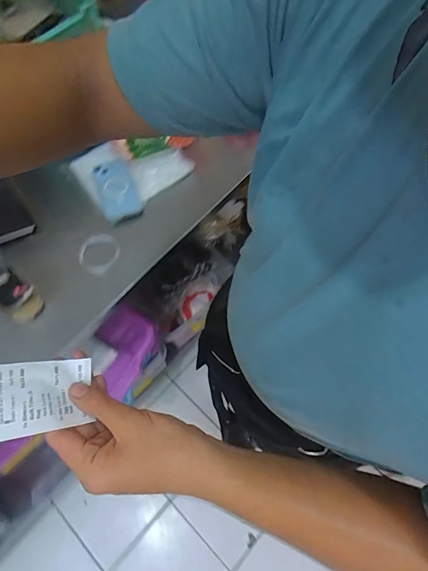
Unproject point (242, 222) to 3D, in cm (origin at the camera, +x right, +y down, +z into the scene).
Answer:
(11.4, -25.1, 136.0)

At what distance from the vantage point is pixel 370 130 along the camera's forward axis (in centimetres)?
20.1

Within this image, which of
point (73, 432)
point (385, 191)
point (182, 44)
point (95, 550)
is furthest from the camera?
point (95, 550)

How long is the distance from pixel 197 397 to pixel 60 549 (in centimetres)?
71.6

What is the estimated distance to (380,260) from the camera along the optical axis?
0.202 meters

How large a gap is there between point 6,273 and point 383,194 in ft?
1.914

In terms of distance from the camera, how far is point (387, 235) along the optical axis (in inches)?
7.71

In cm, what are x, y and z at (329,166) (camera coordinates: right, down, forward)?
(7.5, -7.7, 22.2)

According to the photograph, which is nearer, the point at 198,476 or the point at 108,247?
the point at 198,476

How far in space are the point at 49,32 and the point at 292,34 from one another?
0.762 m

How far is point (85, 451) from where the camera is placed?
0.869ft

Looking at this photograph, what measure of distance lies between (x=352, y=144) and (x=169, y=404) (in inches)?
52.29

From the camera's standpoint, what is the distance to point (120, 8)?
934mm

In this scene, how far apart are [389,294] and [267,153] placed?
0.483ft

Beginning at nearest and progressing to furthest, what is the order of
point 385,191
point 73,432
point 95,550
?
point 385,191
point 73,432
point 95,550

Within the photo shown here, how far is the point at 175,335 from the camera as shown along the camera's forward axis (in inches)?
44.60

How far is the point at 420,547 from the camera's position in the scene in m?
0.259

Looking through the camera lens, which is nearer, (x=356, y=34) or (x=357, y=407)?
(x=356, y=34)

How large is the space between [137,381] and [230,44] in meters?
0.965

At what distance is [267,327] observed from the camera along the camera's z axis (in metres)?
0.311

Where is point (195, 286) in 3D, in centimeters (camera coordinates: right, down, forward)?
(-6.4, 0.2, 121.2)

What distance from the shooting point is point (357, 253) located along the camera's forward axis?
215 millimetres
